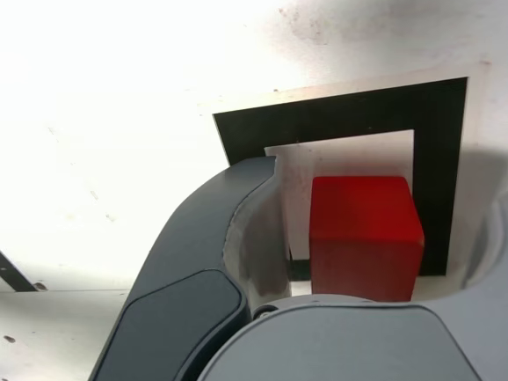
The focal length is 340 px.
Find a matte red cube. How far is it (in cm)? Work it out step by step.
Position in the image: (366, 235)
Edge pixels: (309, 239), (423, 239)
Apparent span = 423 - 309 = 114 px
Physical span: about 4.0 cm
Distance from the camera = focal length * physical span / apparent span = 340 * 4.0 / 114 = 11.9 cm
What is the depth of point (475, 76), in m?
0.121
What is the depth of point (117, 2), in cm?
12.1
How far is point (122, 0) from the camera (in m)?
0.121
